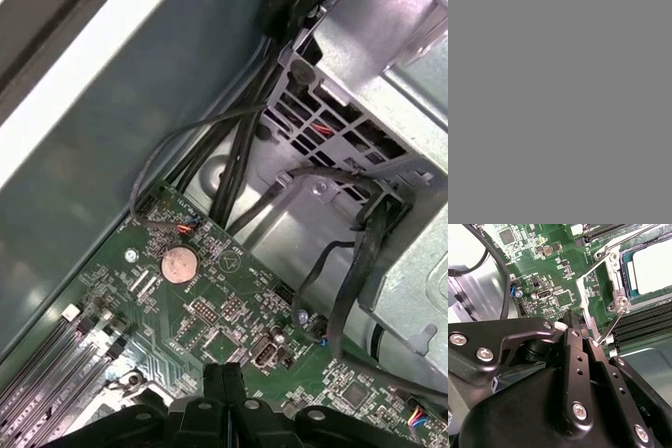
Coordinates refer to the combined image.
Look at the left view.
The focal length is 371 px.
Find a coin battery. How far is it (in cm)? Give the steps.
Location: (180, 265)
Edge pixels: (179, 247), (179, 284)
Size in the image = 284 - 247 = 37 px
True size ≈ 2.0 cm
Distance from the camera = focal length · true size / size in the image = 371 · 2.0 / 37 = 20.1 cm
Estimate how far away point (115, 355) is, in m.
0.194
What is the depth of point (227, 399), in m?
0.114
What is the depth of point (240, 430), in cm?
9.9
